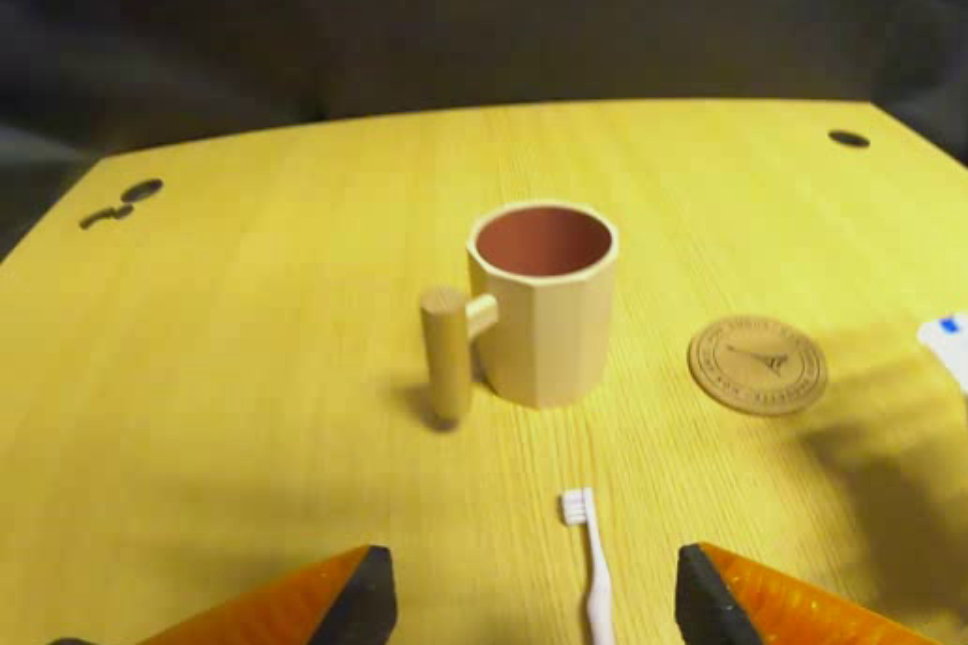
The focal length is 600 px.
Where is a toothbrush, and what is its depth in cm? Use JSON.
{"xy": [578, 505], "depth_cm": 27.2}
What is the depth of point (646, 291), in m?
0.408
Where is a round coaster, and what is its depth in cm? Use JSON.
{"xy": [753, 355], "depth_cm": 36.1}
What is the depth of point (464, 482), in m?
0.285
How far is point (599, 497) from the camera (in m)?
0.278
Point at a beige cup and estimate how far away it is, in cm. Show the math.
Location: (528, 321)
Edges: (422, 320), (610, 297)
Size in the image = sqrt((610 - 422)^2 + (320 - 297)^2) = 189 px
Real size ≈ 9.2 cm
Depth = focal length * real size / size in the image = 600 * 9.2 / 189 = 29.2 cm
